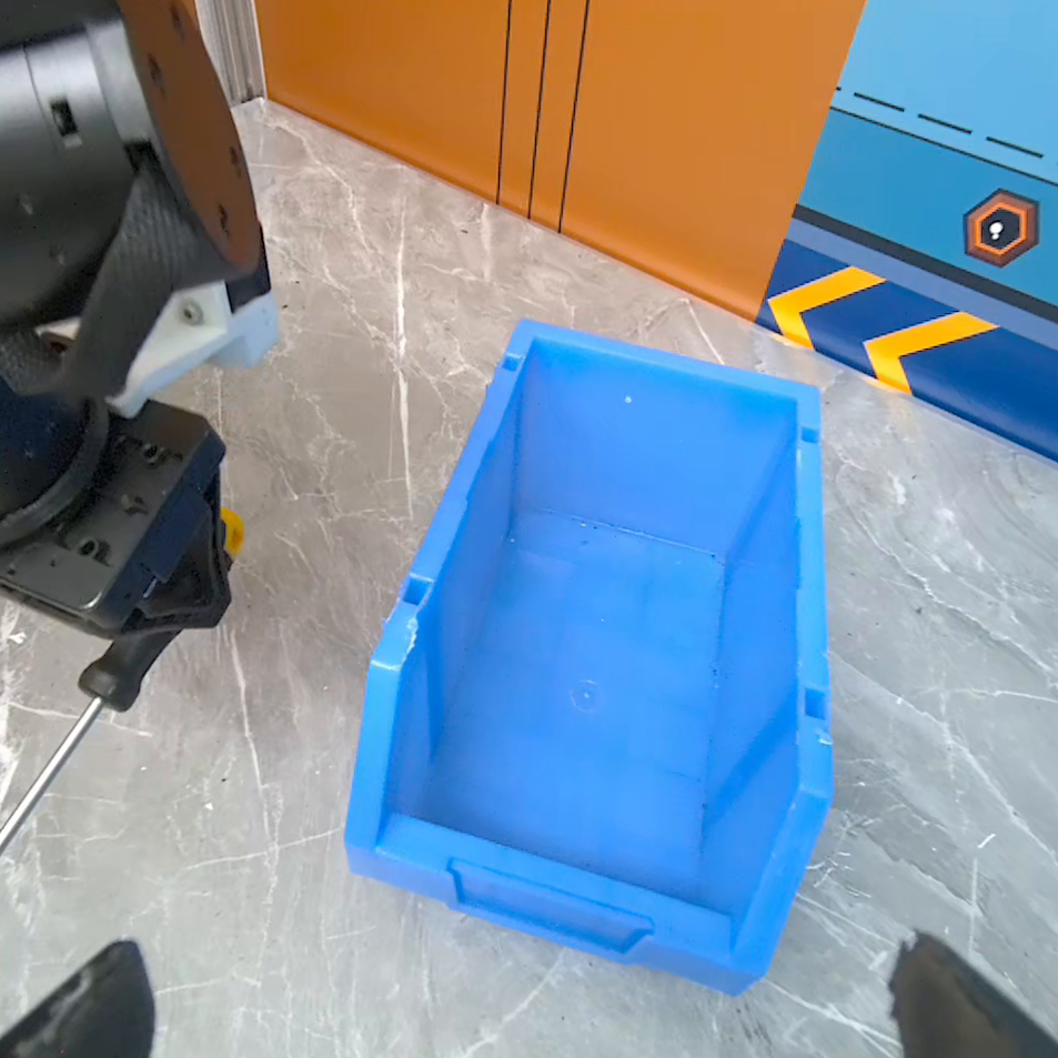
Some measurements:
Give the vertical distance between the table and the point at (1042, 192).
Its height is 135 mm.

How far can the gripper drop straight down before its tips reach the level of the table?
The drop is 222 mm.

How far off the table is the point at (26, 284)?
It's 240 mm up.

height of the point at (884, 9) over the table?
It's 199 mm up.

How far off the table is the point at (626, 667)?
It's 0 mm up.

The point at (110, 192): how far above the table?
It's 257 mm up.

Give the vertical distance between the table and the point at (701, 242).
Its height is 23 mm.

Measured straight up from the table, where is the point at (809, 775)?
It's 113 mm up.

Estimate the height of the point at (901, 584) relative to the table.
Its height is 0 mm.

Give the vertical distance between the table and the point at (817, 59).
It's 165 mm up.

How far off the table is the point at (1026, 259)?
Its height is 97 mm.

